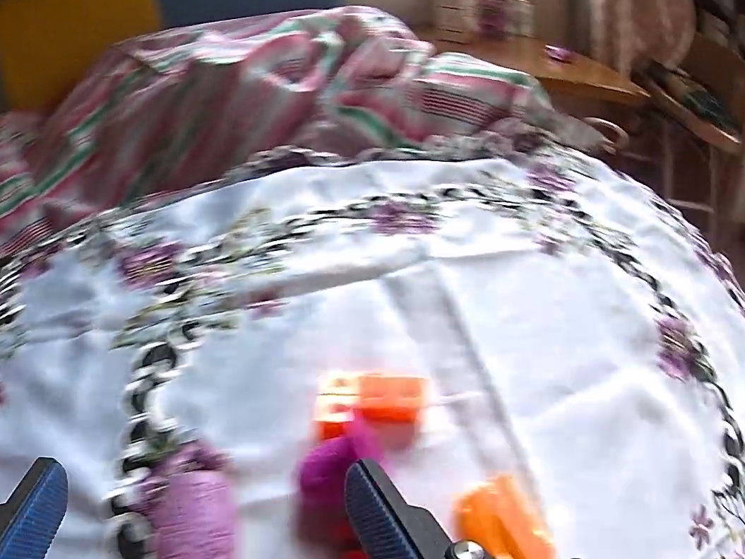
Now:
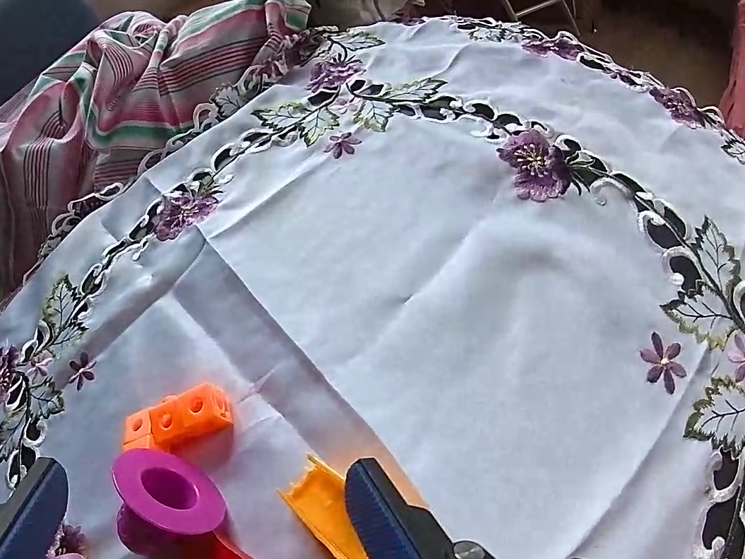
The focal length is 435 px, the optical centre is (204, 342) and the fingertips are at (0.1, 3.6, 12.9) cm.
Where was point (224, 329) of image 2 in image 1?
[428, 339]
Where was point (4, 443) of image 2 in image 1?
[141, 329]
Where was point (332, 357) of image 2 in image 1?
[513, 408]
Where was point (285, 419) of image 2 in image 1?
[466, 438]
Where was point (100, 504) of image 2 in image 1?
[259, 437]
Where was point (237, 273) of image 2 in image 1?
[453, 300]
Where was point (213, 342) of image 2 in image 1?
[414, 344]
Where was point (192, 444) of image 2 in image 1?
[381, 422]
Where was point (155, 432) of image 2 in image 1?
[362, 396]
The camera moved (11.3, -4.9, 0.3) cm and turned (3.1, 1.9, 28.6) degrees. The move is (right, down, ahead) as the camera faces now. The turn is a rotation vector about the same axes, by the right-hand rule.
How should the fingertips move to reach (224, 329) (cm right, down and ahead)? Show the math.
Same point in image 1: (428, 339)
Lens distortion: too large to triangulate
Depth ~ 26.6 cm
Right of the camera = (x - centre x) * depth / focal length = (224 - 204) * 26.6 / 435 = 1.2 cm
Down from the camera = (y - centre y) * depth / focal length = (329 - 342) * 26.6 / 435 = -0.8 cm
Offset = (right, down, depth) - fingertips = (1.2, -0.8, 26.6) - (0.1, 3.6, 12.9) = (1.1, -4.4, 13.7) cm
If I closed now, would that point be between the fingertips? no
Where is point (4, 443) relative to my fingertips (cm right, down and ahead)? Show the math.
Same point in image 1: (141, 329)
Lens distortion: too large to triangulate
Depth ~ 32.9 cm
Right of the camera ~ -16.7 cm
Down from the camera ~ 8.5 cm
Offset = (right, down, depth) - fingertips = (-16.7, 8.5, 32.9) - (0.1, 3.6, 12.9) = (-16.8, 4.9, 20.0) cm
If I closed now, would that point be between the fingertips? no
